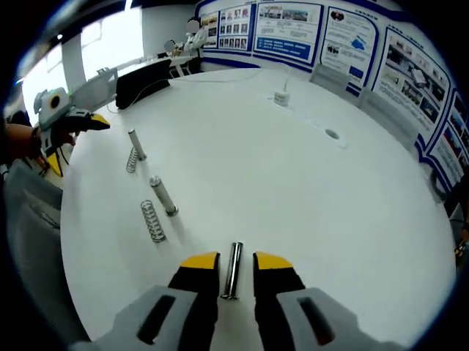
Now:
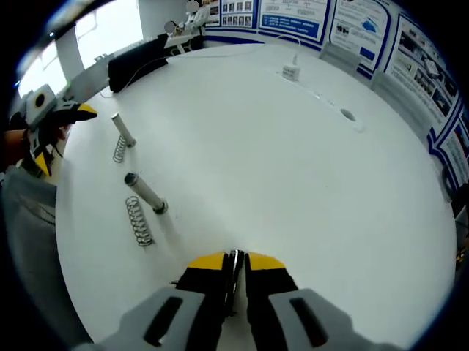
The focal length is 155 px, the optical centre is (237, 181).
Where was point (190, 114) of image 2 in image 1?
[195, 135]
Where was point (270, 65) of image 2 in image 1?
[263, 91]
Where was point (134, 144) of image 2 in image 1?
[145, 158]
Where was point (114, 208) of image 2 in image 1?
[127, 211]
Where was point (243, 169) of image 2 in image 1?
[241, 181]
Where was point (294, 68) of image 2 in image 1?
[285, 94]
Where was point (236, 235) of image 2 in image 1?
[236, 232]
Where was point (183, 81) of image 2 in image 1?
[186, 105]
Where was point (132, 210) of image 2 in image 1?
[146, 212]
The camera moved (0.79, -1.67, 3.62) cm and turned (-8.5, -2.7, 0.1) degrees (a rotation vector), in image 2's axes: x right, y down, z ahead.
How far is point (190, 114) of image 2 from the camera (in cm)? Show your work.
Match in image 1: (195, 135)
Lens distortion: too large to triangulate
Estimated depth ≈ 21.7 cm
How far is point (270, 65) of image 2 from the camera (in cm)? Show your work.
Match in image 1: (263, 91)
Lens distortion: too large to triangulate
Estimated depth ≈ 36.7 cm
